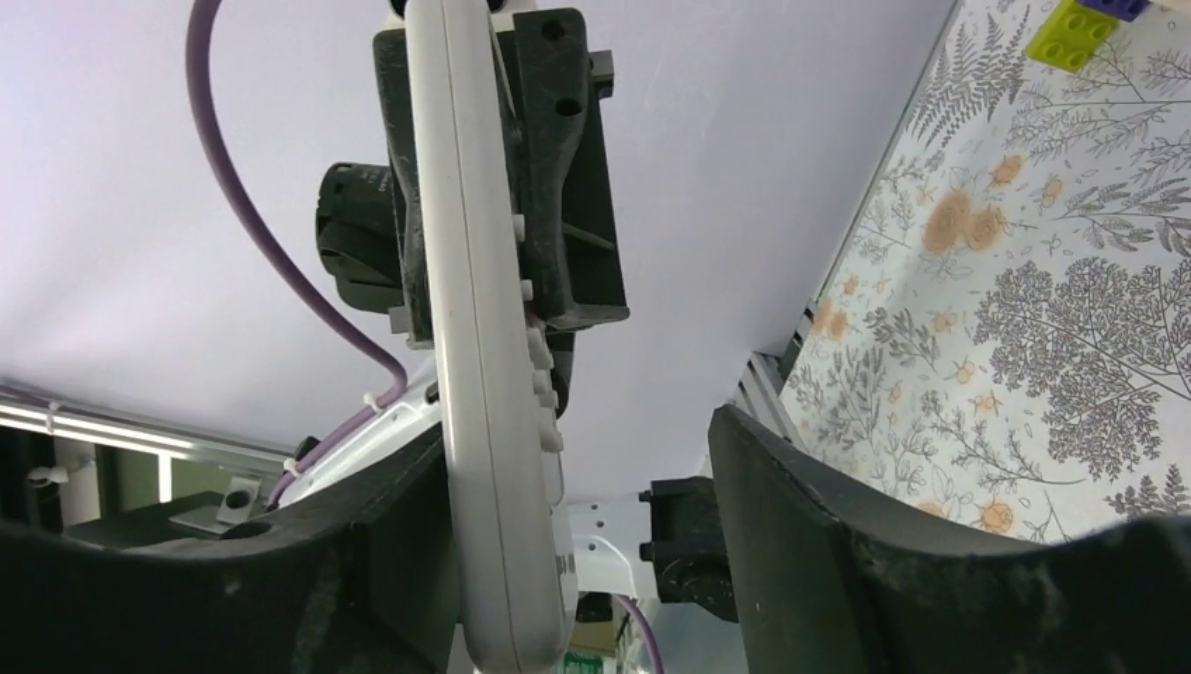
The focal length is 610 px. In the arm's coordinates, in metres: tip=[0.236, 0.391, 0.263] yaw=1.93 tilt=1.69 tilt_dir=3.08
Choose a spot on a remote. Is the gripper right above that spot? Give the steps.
Remote: at (483, 351)
Going straight down, the gripper lands: right of the picture
Error right in the picture ≈ 0.028 m (measured in the arm's xy plane; from this camera angle, the point appears left of the landing spot)
Error up in the picture ≈ -0.034 m
Picture right, in the arm's axes = (cos(yaw), sin(yaw)) = (cos(1.93), sin(1.93)) = (-0.352, 0.936)
Picture up, in the arm's axes = (-sin(yaw), cos(yaw)) = (-0.936, -0.352)
Move = error right × picture right + error up × picture up = 0.028 × (-0.352, 0.936) + (-0.034) × (-0.936, -0.352) = (0.022, 0.038) m
Target = tip + move = (0.236, 0.391) + (0.022, 0.038) = (0.258, 0.429) m
Distance to move = √(0.022² + 0.038²) = 0.044 m
Lined up (within 0.02 m)? 0.044 ≥ 0.02, so no
